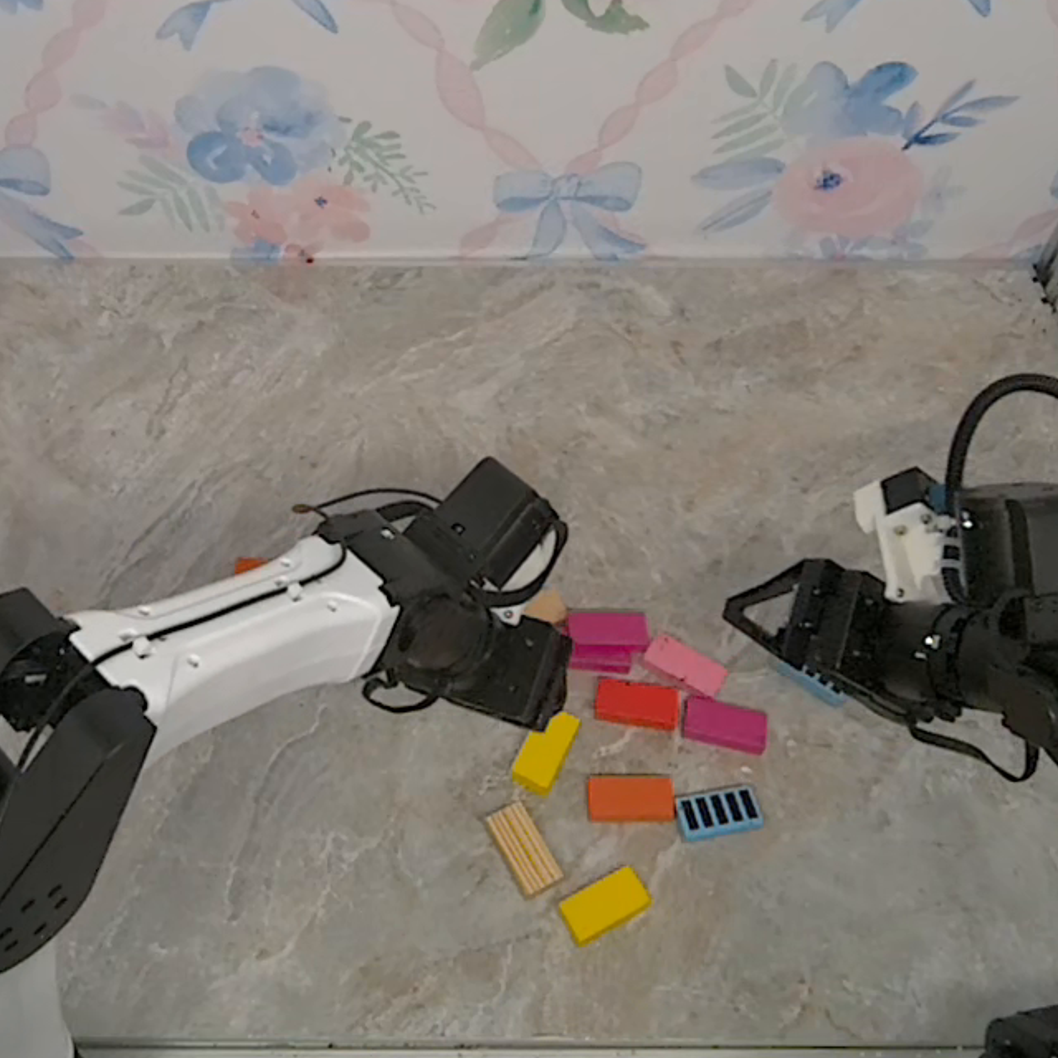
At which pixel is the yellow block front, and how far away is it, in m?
(622, 896), 0.852 m
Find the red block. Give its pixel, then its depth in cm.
(625, 701), 94.6 cm
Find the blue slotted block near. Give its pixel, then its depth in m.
(733, 810), 0.882 m
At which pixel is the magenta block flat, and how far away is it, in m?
(708, 718), 0.935 m
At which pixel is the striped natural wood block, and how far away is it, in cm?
(528, 857), 86.1 cm
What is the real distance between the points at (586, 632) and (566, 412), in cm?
23.5
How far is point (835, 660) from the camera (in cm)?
71.9
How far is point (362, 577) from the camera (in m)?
0.636
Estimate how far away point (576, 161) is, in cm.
118.7
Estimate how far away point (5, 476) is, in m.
1.080
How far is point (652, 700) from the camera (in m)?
0.950
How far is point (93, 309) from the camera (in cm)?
120.9
